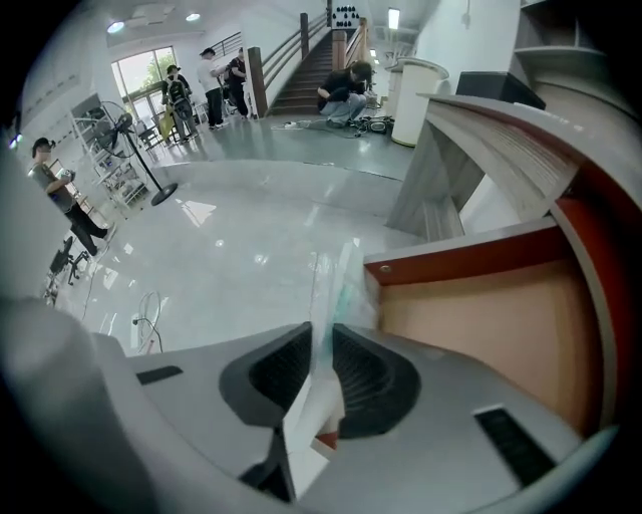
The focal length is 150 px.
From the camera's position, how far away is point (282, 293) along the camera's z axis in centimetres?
72.4

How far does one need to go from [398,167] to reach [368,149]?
33.7 cm

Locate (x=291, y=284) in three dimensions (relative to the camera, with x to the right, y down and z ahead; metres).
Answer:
(-0.167, 0.166, 0.751)

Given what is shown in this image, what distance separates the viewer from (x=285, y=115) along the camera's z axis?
202.3cm

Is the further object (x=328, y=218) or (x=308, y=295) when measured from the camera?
(x=328, y=218)

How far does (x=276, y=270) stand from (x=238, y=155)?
1.075m

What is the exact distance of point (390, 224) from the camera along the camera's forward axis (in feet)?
3.074

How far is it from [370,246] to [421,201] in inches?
15.15

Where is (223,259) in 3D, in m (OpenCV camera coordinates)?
(-0.624, 0.046, 0.835)

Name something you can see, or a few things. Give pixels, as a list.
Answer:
- thin packet [326, 332]

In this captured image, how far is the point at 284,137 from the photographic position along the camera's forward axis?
1.263 meters

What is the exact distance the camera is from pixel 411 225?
87.7 cm

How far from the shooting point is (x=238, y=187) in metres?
1.194

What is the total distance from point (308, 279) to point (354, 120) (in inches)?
71.49

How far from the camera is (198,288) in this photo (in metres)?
0.730

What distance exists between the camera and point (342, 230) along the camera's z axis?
0.944m

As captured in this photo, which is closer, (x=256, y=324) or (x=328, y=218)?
(x=256, y=324)

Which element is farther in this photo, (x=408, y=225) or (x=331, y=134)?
(x=331, y=134)
